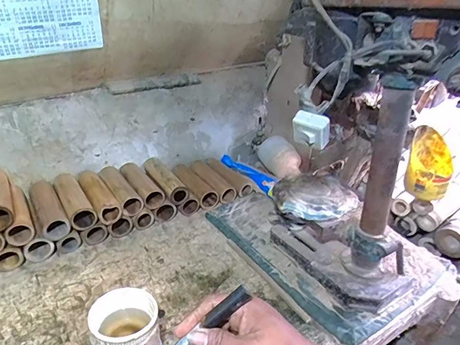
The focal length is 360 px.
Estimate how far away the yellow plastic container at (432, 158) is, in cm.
81.6
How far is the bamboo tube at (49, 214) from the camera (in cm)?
82.6
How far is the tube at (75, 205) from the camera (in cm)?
84.5
